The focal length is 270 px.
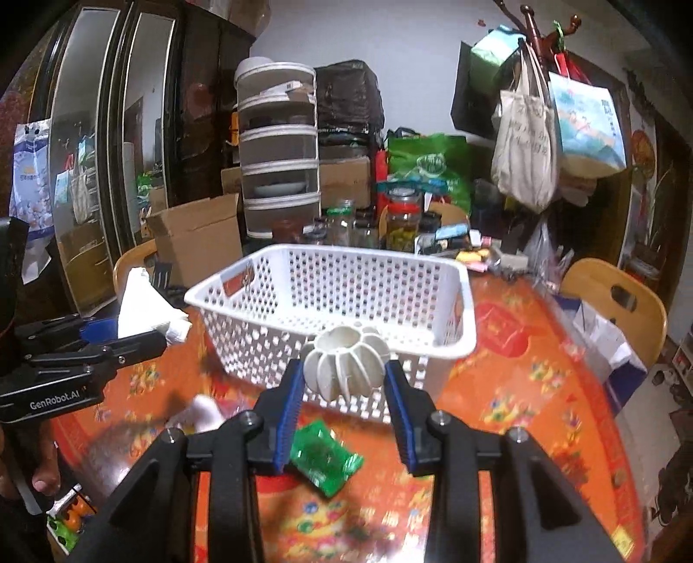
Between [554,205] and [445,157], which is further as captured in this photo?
[445,157]

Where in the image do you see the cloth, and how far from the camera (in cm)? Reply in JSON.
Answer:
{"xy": [142, 308], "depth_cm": 16.2}

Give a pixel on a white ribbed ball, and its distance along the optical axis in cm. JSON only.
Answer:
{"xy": [347, 363], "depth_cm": 11.2}

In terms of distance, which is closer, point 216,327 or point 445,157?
point 216,327

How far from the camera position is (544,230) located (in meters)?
0.709

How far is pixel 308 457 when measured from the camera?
0.644 ft

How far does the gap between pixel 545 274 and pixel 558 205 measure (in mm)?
298

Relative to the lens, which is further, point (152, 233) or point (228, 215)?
point (228, 215)

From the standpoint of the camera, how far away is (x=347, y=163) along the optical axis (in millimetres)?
1011

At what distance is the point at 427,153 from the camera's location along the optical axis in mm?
1010

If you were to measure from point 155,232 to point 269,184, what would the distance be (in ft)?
1.162

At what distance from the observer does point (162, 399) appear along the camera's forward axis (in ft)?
0.921

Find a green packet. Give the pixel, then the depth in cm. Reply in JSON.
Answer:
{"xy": [325, 463], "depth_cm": 19.6}

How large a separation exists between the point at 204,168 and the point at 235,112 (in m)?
0.355

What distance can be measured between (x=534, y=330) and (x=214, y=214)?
74.7cm

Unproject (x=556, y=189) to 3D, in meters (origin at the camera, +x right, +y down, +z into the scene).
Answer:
(0.709, -0.358, 0.620)

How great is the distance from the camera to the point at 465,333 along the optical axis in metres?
0.197

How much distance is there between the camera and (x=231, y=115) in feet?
3.501

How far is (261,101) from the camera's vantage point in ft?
1.799

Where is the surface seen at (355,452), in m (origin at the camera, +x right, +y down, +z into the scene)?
(0.012, 0.157, 0.235)
